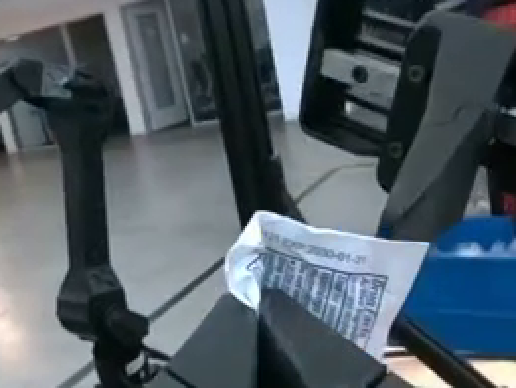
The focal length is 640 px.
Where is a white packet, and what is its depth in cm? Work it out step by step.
Location: (344, 272)
Opposite edges: (242, 235), (404, 302)
Size in the image = sqrt((404 - 242)^2 + (302 - 235)^2) = 175 px
True size: about 3.2 cm
Distance from the camera = focal length * true size / size in the image = 640 * 3.2 / 175 = 11.7 cm
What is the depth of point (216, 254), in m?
3.60
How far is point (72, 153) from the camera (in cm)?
73.6
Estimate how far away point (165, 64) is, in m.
5.68
